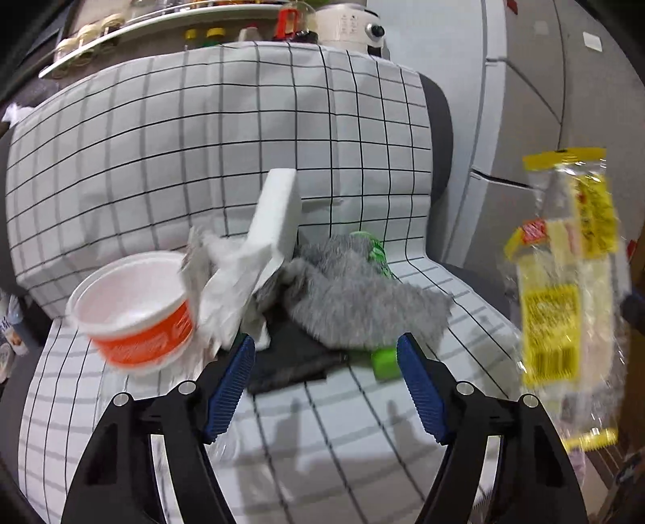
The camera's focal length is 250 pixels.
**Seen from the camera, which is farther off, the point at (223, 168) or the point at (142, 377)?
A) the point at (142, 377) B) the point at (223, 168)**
B)

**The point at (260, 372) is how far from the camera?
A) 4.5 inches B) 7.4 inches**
B)

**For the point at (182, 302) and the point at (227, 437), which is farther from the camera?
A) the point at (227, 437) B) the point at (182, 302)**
B)

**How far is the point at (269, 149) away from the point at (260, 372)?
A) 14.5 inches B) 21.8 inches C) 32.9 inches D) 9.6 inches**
D)

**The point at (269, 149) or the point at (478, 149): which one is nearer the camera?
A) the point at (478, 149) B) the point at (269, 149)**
B)

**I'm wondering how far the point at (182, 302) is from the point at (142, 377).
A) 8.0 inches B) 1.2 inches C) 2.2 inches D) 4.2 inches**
D)

